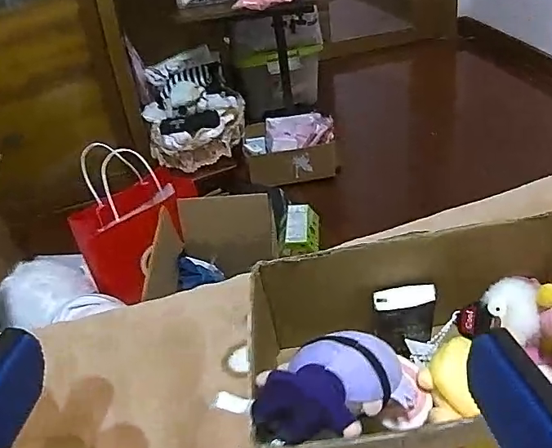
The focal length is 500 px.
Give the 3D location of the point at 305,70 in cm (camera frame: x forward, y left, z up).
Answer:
(158.9, -9.9, 49.8)

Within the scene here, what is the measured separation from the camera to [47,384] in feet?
1.338

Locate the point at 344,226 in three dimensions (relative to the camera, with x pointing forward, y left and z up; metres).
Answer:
(1.234, -0.167, -0.007)

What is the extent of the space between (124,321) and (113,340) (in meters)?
0.024

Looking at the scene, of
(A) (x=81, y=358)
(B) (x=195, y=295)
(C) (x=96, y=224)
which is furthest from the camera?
(C) (x=96, y=224)

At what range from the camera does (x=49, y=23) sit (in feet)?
3.693

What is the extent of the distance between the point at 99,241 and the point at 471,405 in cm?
71.9

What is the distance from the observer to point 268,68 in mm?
1520

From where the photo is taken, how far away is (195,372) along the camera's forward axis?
41.3 cm

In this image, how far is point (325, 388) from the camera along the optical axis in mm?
261

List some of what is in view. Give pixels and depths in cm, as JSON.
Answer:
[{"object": "red paper bag", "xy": [125, 226], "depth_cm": 86.3}, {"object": "purple-haired doll", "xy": [337, 381], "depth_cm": 26.9}, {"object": "white duck plush", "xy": [513, 303], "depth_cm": 31.4}, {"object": "yellow plush", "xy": [451, 373], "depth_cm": 29.8}]

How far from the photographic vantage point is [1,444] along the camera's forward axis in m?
0.081

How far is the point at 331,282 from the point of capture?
0.368 m

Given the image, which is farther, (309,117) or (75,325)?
(309,117)

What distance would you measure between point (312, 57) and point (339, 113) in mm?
224

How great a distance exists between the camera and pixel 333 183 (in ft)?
4.548

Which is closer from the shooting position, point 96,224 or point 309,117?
point 96,224

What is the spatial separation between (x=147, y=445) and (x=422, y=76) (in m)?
1.826
